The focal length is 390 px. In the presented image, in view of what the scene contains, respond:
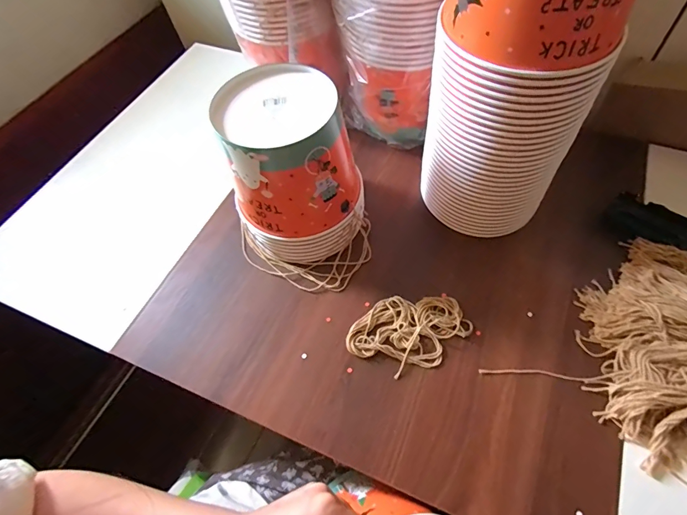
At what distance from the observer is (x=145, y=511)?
318 millimetres

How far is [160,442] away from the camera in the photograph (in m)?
1.29

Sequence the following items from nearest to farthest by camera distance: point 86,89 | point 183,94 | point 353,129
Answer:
point 353,129 → point 183,94 → point 86,89

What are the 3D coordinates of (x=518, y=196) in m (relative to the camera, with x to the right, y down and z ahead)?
(0.222, -0.077, 0.473)

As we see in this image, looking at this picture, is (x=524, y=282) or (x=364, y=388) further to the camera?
(x=524, y=282)

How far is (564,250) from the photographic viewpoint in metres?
0.49

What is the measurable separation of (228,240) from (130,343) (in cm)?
17.0

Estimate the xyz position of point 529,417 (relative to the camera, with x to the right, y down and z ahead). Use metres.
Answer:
(0.195, 0.167, 0.389)

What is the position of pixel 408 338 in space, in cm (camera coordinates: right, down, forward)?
(7.5, 9.3, 43.9)

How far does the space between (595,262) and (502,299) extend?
0.444 feet

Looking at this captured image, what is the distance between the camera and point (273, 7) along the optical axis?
51.0cm

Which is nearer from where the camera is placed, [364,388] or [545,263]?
[364,388]

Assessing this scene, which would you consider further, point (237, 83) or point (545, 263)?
point (545, 263)

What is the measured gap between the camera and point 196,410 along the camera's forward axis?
4.386ft

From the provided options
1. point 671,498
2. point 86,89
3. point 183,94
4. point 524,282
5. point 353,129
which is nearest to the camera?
point 671,498

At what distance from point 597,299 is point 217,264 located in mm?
477

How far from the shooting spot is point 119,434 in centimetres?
124.6

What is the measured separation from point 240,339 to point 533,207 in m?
0.41

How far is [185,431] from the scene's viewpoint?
4.336 feet

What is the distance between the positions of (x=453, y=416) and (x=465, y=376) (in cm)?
4.5

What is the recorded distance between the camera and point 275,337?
1.525ft

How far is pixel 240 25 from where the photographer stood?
1.825 ft

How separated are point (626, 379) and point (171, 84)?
0.85 m
